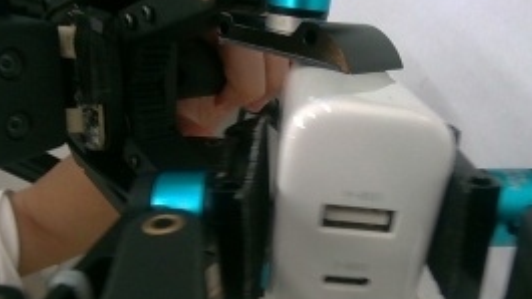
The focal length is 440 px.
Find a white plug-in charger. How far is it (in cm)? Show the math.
Location: (366, 141)
Endpoints: (275, 201), (435, 215)
Apparent size = √((435 − 275)² + (215 − 201)²) = 161 px
Real size ≈ 3.1 cm
Distance = focal length × real size ÷ apparent size = 440 × 3.1 ÷ 161 = 8.5 cm
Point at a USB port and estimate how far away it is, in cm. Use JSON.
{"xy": [342, 217], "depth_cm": 8.9}
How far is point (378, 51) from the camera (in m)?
0.100
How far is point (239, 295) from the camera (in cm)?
8.9
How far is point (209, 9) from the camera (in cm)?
11.4
